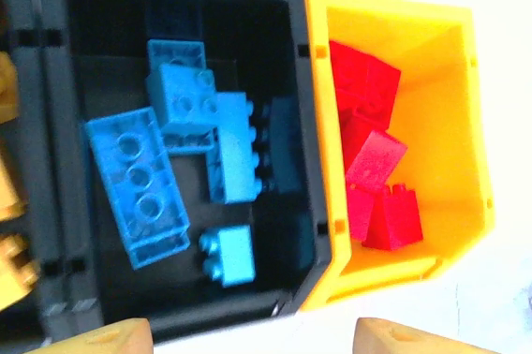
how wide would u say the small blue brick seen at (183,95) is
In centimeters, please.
3.5 centimeters

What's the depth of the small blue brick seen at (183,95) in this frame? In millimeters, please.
192 millimeters

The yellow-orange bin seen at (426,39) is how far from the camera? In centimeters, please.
24.1 centimeters

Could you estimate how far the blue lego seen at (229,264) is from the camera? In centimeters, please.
21.0 centimeters

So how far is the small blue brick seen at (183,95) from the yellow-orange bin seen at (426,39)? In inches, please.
6.6 inches

